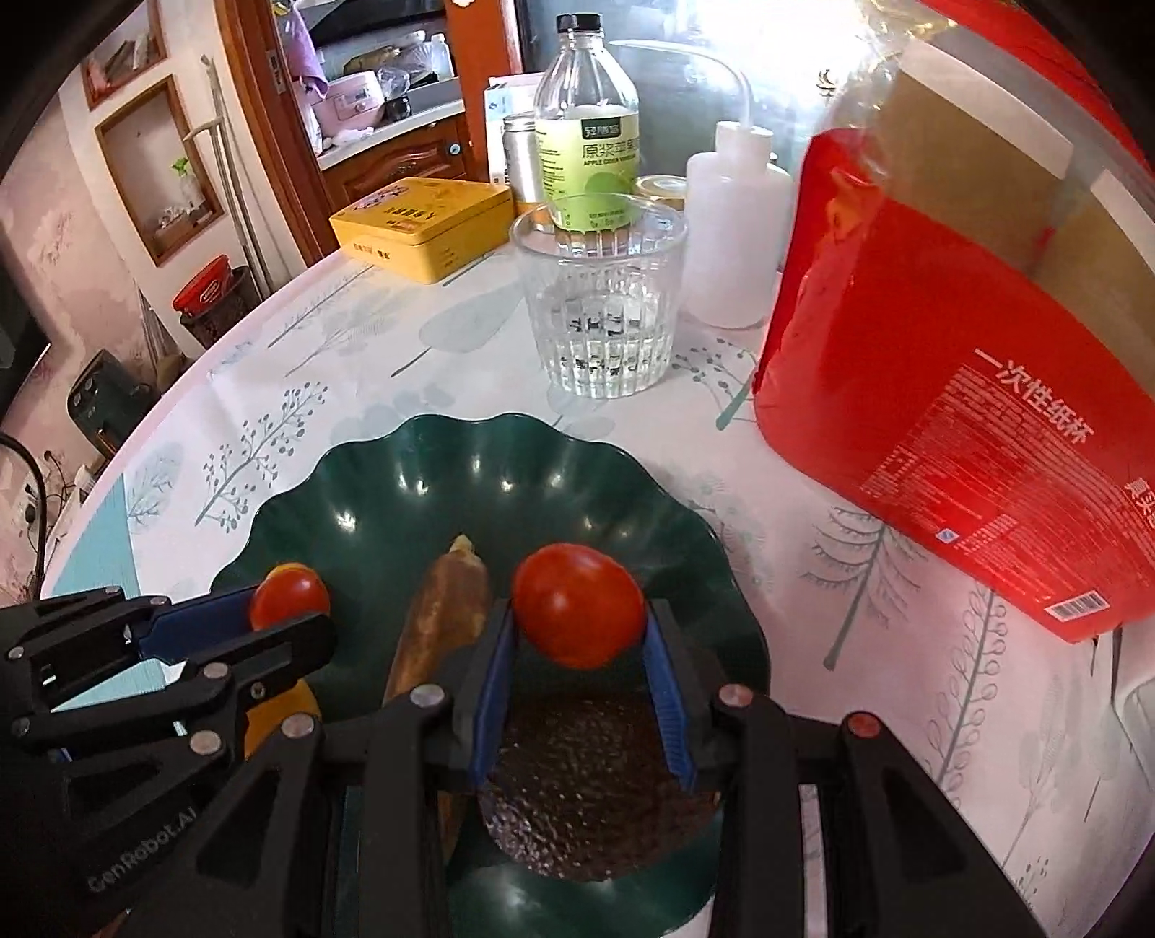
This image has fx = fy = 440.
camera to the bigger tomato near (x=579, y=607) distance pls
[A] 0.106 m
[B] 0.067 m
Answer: A
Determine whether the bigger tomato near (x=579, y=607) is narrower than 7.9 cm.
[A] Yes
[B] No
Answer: A
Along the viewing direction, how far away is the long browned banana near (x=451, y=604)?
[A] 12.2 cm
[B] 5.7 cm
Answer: A
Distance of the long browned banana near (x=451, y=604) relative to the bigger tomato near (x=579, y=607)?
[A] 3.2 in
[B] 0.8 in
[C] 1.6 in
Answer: C
